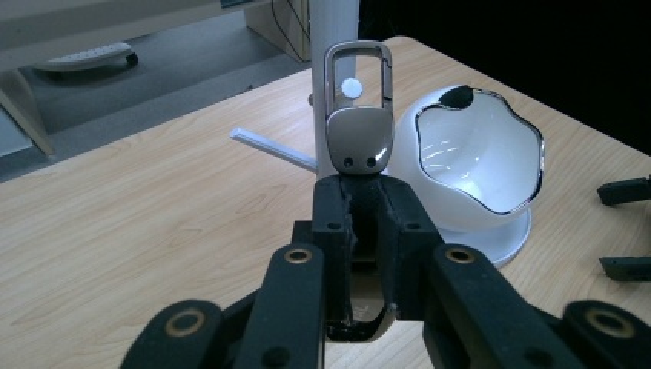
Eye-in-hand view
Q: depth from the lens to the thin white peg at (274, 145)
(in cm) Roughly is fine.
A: Approx. 18 cm.
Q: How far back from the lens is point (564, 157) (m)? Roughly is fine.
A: Approx. 0.41 m.
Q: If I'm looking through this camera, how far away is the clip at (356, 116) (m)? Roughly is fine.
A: Approx. 0.11 m.
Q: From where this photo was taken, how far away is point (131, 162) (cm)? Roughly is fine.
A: Approx. 39 cm.
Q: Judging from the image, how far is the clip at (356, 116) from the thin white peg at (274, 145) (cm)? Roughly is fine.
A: Approx. 8 cm.
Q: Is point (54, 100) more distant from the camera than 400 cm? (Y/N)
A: N.
